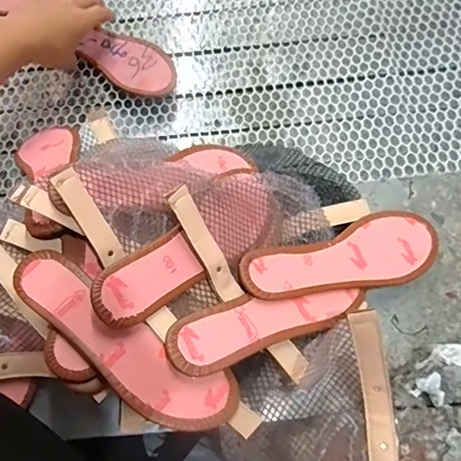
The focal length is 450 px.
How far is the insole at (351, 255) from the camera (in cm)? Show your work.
Edges: (239, 269), (438, 241)
Real size ≈ 20.6 cm
Size in pixels = √((438 − 239)² + (269 − 241)²) = 201 px
Depth = focal length × real size ÷ size in pixels = 450 × 20.6 ÷ 201 = 46.1 cm
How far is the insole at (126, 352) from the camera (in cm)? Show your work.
Edges: (14, 275), (227, 422)
Real size ≈ 23.1 cm
Size in pixels = √((227 − 14)² + (422 − 275)²) = 259 px
Depth = focal length × real size ÷ size in pixels = 450 × 23.1 ÷ 259 = 40.1 cm
